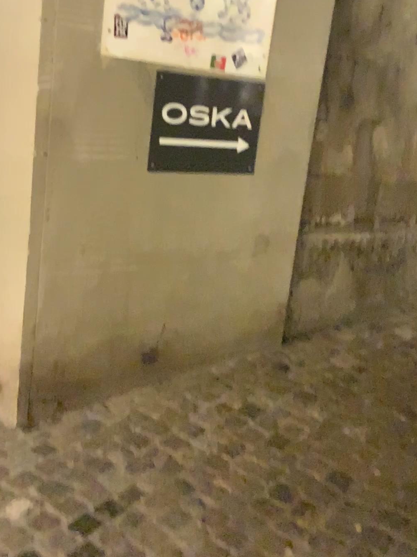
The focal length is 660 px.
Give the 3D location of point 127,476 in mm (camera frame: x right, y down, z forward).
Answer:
(-277, 667, 2271)

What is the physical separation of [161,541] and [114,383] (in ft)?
3.15

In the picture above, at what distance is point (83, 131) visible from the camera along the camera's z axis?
2390 mm

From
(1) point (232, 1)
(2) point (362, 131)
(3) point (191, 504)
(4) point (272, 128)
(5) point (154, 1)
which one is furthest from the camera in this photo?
(2) point (362, 131)

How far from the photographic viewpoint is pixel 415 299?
397cm

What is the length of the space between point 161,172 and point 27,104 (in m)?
0.60

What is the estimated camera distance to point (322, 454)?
8.16ft

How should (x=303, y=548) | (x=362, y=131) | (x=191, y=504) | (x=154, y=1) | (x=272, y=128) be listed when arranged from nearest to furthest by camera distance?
(x=303, y=548) → (x=191, y=504) → (x=154, y=1) → (x=272, y=128) → (x=362, y=131)

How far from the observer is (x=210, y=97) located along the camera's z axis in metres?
2.68

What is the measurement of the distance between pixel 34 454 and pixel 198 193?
1.22 meters

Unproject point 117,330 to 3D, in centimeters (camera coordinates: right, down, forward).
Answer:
(-38, 22, 276)

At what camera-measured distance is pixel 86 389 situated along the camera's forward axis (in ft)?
9.05

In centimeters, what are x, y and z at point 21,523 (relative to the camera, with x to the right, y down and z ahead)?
(-56, 73, 201)

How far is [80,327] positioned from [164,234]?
515mm

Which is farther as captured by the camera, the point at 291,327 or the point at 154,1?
the point at 291,327

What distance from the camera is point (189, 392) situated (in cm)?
288

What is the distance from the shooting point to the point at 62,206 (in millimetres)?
2425

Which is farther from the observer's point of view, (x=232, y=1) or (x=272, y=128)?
(x=272, y=128)

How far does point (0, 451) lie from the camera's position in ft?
7.84

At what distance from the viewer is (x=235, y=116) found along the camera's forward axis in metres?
2.78

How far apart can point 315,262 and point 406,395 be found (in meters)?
0.83

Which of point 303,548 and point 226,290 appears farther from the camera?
point 226,290

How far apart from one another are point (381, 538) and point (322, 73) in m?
2.06
